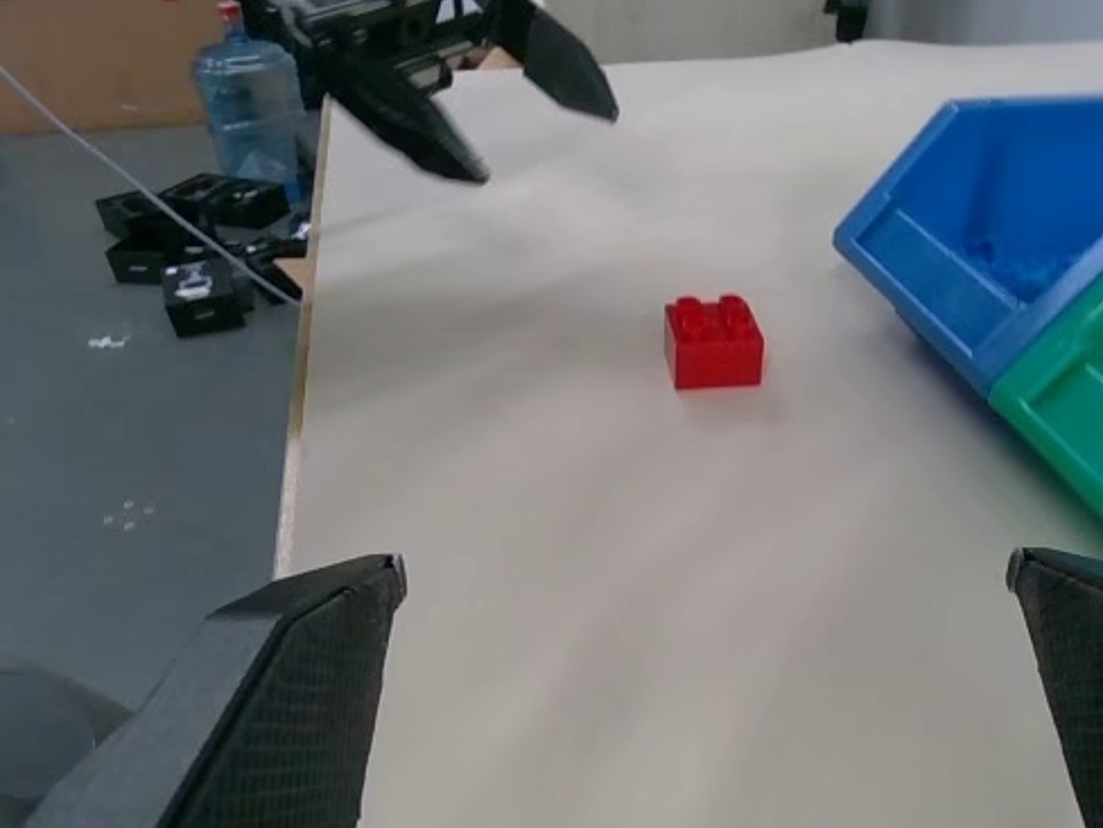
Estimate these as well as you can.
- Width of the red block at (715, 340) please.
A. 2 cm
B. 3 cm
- B
